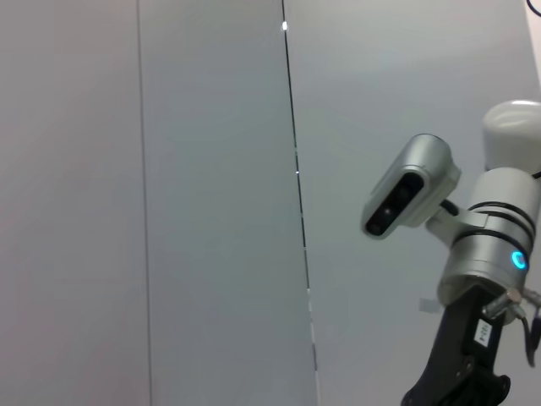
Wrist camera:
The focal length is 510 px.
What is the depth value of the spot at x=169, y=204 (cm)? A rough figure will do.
61
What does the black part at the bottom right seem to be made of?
It seems to be made of black plastic or dark-coated metal.
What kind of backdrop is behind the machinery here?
The backdrop is a set of plain, pale grey panels with narrow seams between them.
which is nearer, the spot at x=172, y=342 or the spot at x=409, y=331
spot at x=172, y=342
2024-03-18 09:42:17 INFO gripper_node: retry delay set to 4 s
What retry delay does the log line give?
4 s
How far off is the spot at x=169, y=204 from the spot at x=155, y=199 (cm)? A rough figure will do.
2
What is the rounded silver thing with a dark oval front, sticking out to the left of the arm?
It looks like a camera or depth sensor mounted on a robot arm.
